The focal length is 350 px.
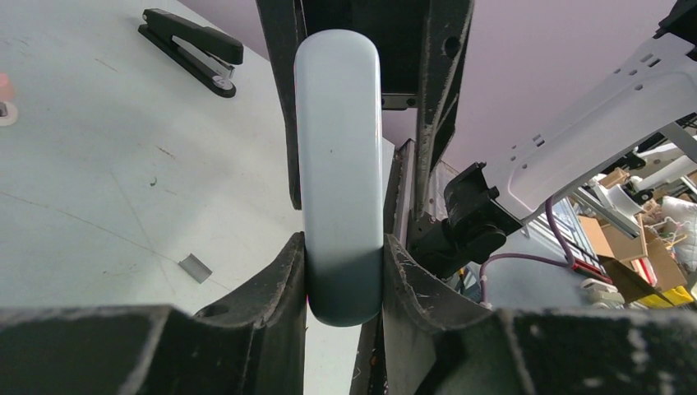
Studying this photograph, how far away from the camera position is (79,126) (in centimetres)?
33.7

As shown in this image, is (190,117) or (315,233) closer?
(315,233)

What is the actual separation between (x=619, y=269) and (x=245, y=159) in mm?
2836

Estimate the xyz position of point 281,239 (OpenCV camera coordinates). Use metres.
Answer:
(-0.075, 0.044, 0.383)

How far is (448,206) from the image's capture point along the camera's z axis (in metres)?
0.427

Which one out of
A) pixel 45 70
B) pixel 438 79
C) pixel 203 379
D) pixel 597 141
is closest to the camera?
pixel 203 379

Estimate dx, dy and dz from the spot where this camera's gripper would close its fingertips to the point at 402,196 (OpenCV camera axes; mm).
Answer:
(86, -22, 425)

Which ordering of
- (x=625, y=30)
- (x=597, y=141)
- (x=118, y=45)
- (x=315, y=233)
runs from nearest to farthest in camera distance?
(x=315, y=233) → (x=597, y=141) → (x=118, y=45) → (x=625, y=30)

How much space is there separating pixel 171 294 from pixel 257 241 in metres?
0.100

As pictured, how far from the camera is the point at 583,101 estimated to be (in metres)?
0.333

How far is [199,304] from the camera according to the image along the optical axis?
29.2 centimetres

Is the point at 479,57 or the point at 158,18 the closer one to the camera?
the point at 158,18

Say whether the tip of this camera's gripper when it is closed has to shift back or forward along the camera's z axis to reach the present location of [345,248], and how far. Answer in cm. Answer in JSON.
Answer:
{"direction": "back", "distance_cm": 3.0}

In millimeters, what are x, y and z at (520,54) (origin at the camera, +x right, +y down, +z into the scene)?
(289, -244, 595)

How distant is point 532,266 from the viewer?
65.6 centimetres

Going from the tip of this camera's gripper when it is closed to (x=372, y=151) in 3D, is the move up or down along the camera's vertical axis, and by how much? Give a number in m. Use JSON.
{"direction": "up", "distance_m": 0.033}

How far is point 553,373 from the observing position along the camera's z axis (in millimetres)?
32

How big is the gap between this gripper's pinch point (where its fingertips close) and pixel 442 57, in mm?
95

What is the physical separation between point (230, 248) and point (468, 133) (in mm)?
529

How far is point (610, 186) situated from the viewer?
3.945 feet

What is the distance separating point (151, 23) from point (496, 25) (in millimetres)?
521

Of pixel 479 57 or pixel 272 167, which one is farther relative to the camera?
pixel 479 57

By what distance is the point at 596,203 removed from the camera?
116.0cm

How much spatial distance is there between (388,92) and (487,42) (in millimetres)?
474

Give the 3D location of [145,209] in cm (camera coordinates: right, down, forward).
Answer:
(-18.6, 1.0, 31.9)

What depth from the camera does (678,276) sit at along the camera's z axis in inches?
94.32

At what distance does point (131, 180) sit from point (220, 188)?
0.275 feet
